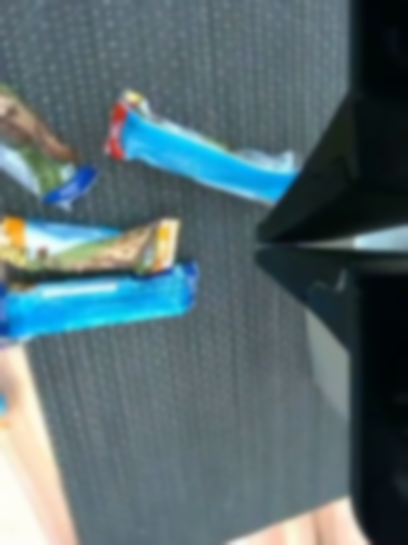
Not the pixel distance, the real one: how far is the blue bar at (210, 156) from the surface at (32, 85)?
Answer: 10.7 cm
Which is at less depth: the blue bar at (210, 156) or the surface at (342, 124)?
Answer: the surface at (342, 124)
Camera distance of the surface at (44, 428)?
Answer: 26.4 cm
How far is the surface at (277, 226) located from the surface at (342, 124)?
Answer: 3.2 cm
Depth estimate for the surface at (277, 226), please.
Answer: 8.9 cm
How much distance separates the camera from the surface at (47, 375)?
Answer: 25.4 cm
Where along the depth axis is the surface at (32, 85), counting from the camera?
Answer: 20.8 cm
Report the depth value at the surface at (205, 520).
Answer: 33.4 cm
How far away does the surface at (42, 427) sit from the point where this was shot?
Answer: 26.4 cm
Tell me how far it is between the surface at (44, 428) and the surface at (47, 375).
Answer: 4.4 cm
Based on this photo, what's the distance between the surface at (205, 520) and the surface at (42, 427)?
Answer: 18.2 cm
